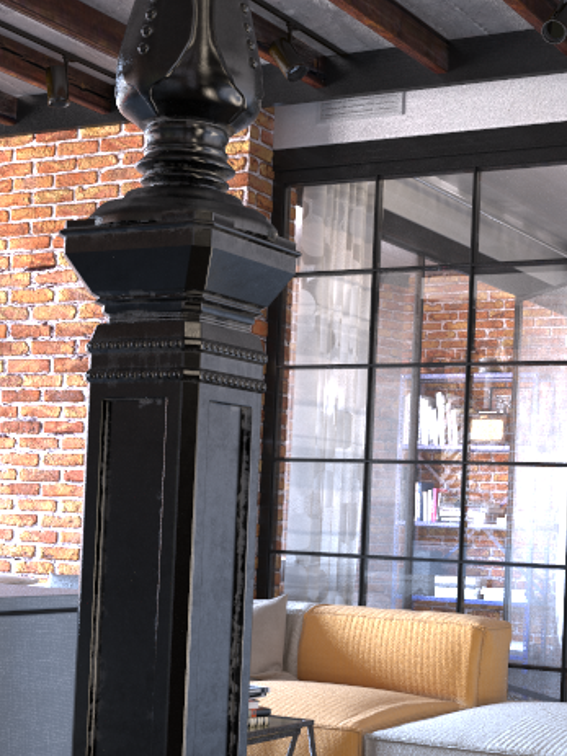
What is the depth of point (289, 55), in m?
5.107
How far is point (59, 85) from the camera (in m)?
5.586
